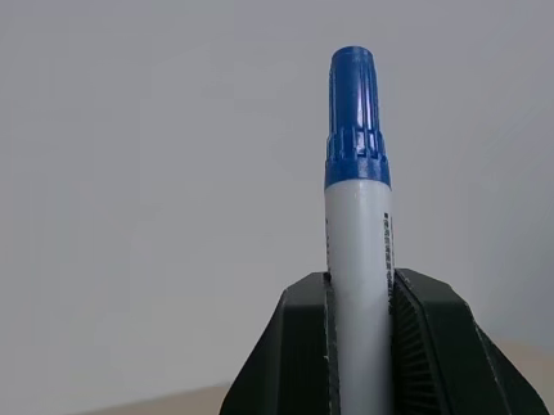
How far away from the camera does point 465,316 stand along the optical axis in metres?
0.071

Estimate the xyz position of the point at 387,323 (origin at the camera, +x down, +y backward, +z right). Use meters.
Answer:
(0.021, -0.088, 0.020)

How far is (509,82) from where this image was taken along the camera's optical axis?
78.7cm

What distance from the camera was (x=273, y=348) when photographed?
0.069 metres

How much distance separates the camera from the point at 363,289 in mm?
90

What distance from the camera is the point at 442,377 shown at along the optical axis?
2.39 inches

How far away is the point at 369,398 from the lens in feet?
0.271

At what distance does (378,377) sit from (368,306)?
0.040ft

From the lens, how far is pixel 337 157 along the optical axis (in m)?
0.101

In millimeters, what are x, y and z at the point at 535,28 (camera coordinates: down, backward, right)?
(-287, -799, 413)

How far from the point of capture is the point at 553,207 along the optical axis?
0.845 m

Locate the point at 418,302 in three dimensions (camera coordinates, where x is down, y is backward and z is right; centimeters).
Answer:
(1.4, -7.5, 2.1)

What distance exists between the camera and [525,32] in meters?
0.793
